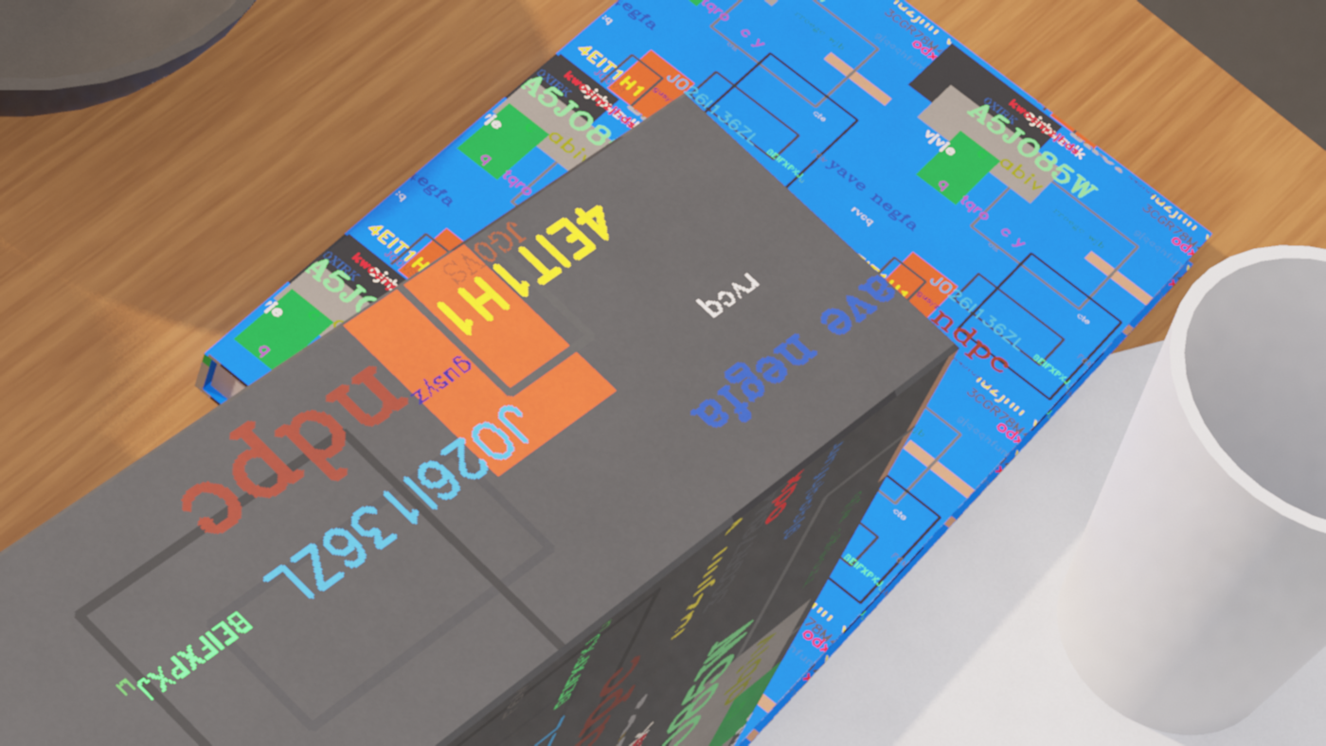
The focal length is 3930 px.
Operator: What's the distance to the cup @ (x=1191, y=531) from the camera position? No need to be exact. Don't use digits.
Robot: Thirty inches
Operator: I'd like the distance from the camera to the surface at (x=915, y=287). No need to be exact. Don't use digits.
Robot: Thirty-four inches
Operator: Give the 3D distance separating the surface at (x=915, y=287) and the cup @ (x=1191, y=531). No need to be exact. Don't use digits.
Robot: Five inches
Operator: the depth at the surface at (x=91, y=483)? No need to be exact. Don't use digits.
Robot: Thirty-one inches
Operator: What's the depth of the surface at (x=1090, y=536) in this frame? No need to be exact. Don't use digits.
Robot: Thirty-two inches
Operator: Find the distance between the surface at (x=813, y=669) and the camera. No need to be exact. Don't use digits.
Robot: Thirty-two inches
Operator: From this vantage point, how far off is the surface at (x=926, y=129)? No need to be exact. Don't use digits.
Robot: Thirty-five inches
